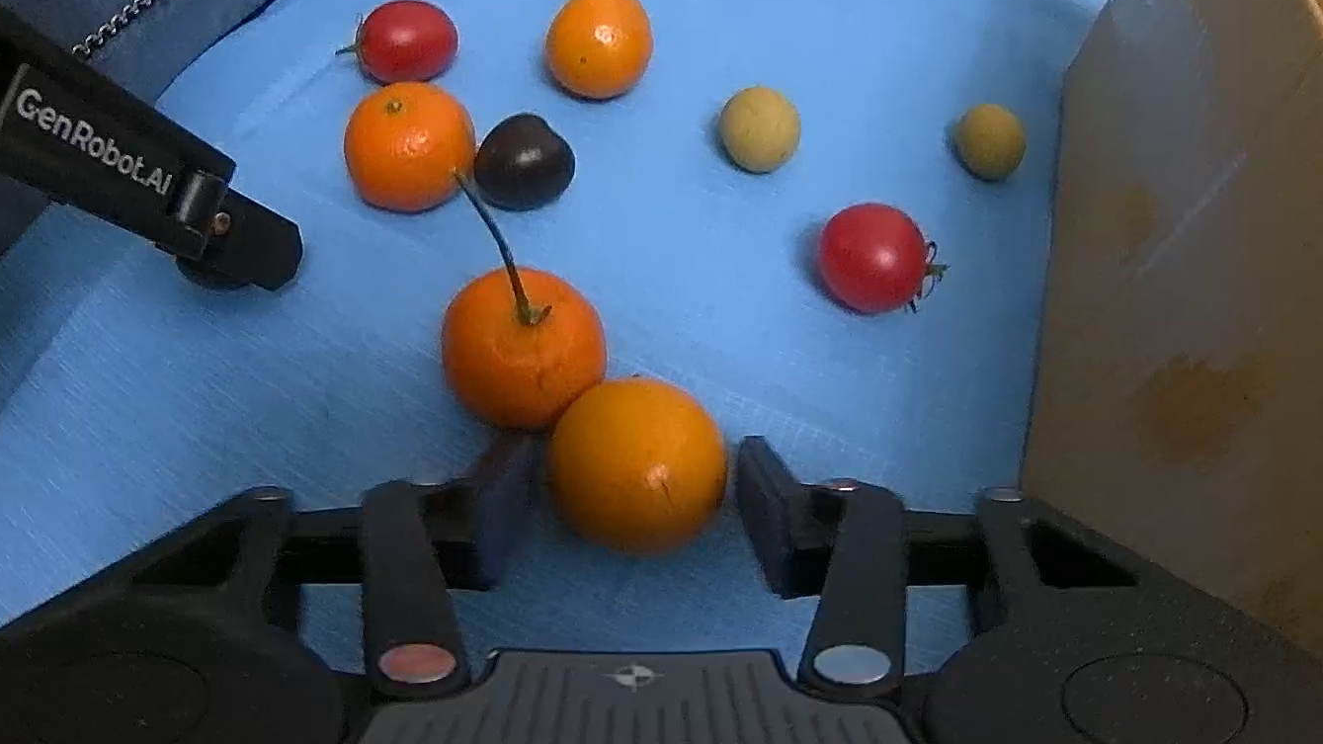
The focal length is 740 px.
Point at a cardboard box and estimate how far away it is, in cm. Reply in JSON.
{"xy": [1233, 400], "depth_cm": 10.0}
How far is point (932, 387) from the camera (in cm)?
19.8
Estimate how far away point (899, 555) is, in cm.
7.6
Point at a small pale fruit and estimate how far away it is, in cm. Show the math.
Location: (761, 128)
Endpoints: (742, 91), (779, 166)
Size in pixels = √((779 - 742)² + (166 - 91)²) = 84 px
True size ≈ 2.8 cm
Distance = focal length × true size / size in pixels = 740 × 2.8 / 84 = 24.7 cm
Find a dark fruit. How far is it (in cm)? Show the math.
Location: (525, 164)
Endpoints: (487, 200), (555, 133)
Size in pixels = √((555 - 487)² + (200 - 133)²) = 95 px
True size ≈ 2.8 cm
Distance = focal length × true size / size in pixels = 740 × 2.8 / 95 = 21.8 cm
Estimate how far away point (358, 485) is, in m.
0.165
